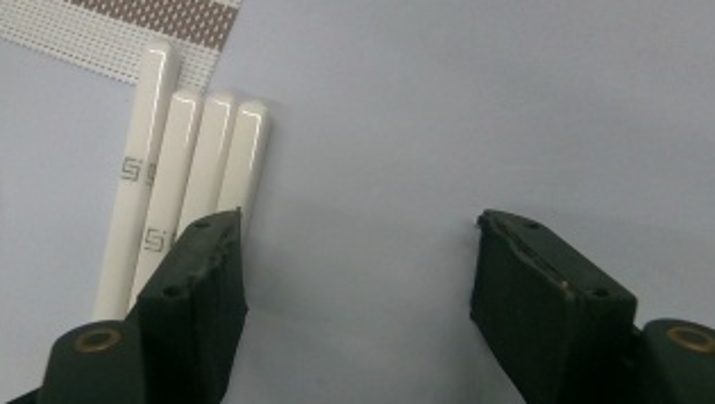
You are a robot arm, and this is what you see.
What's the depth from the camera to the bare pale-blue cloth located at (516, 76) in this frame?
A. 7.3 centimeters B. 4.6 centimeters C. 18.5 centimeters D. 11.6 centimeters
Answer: D
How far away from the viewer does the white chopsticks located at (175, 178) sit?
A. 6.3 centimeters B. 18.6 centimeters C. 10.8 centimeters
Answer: C
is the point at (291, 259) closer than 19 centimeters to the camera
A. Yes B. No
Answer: A
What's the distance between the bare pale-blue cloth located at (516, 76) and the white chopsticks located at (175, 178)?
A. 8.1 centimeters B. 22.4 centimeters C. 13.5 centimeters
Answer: A
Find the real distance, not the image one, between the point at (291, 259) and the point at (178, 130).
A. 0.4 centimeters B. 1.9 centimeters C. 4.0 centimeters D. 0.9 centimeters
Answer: C
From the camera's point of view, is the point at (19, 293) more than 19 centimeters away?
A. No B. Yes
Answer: A
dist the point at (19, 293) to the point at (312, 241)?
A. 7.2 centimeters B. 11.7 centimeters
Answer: A
